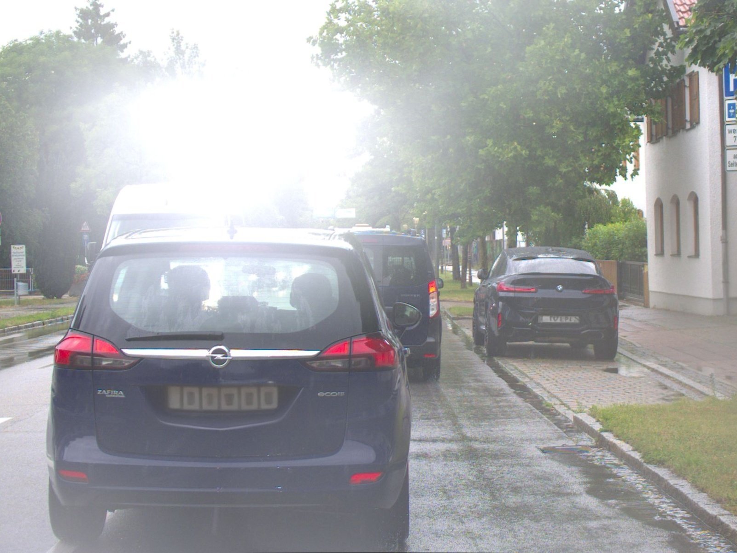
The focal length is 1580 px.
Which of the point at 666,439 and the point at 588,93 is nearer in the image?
the point at 666,439

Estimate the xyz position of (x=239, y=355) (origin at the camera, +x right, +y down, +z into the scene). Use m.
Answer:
(-0.59, 0.36, 7.20)

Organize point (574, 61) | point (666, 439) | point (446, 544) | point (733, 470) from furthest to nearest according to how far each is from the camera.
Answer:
point (574, 61), point (666, 439), point (733, 470), point (446, 544)

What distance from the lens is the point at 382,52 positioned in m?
34.1

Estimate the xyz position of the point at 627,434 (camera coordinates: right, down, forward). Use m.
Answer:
(2.04, 1.24, 12.45)

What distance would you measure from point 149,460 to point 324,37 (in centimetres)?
3005

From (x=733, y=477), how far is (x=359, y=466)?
11.9ft

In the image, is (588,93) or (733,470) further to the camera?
(588,93)

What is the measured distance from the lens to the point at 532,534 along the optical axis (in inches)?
341

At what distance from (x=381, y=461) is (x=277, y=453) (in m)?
0.47

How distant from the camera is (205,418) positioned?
7192 millimetres

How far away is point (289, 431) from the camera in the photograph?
7.18 metres

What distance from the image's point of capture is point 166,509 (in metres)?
7.13

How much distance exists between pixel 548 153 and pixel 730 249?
439 cm

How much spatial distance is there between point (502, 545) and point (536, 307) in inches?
560

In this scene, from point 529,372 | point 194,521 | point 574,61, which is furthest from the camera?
point 574,61

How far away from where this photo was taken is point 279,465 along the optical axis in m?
7.16

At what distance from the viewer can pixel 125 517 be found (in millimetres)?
7122

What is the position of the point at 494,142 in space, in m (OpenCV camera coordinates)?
(2.74, -2.90, 34.45)

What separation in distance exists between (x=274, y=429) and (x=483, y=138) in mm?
27875

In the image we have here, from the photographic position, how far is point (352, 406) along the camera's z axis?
7.20 metres

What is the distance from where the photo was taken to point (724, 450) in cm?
1124
